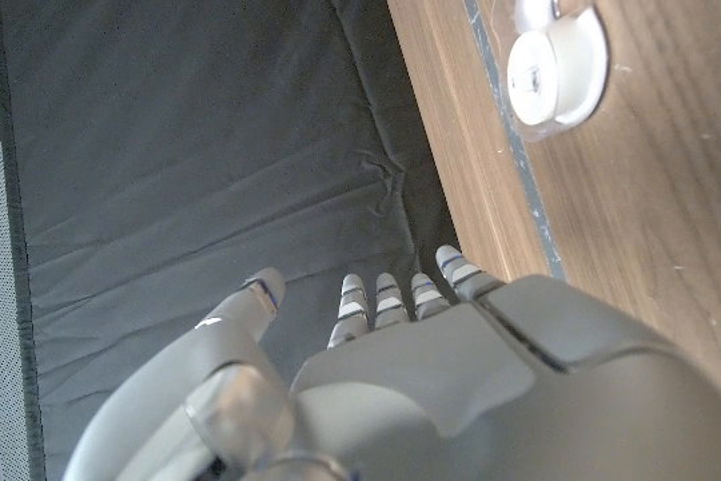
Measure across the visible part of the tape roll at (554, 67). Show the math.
Real size ≈ 4.9 cm
Edges: (508, 66), (605, 66)
Size in pixels = 605 − 508 = 97 px
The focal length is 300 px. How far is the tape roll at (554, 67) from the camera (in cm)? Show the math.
Depth = focal length × real size ÷ size in pixels = 300 × 4.9 ÷ 97 = 15.2 cm
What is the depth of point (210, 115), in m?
0.561
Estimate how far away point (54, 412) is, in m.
0.551
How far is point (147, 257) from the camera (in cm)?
55.4
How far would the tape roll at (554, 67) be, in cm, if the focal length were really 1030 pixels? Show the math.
Depth = focal length × real size ÷ size in pixels = 1030 × 4.9 ÷ 97 = 52.0 cm
